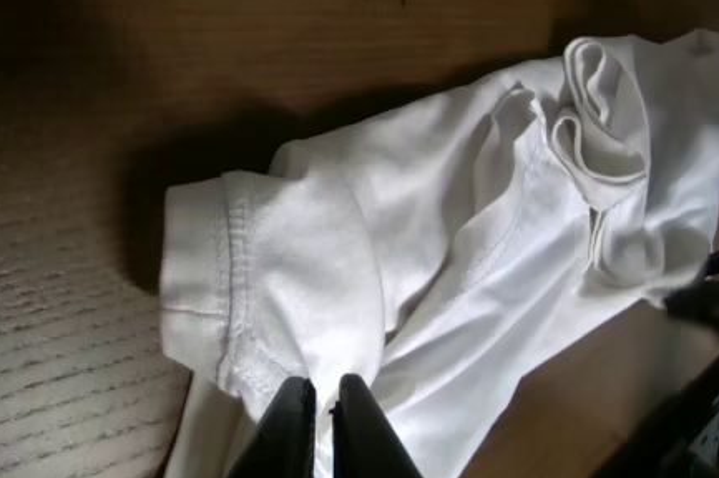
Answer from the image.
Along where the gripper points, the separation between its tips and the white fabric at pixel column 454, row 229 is 4.0 in.
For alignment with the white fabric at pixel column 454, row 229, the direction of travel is right.
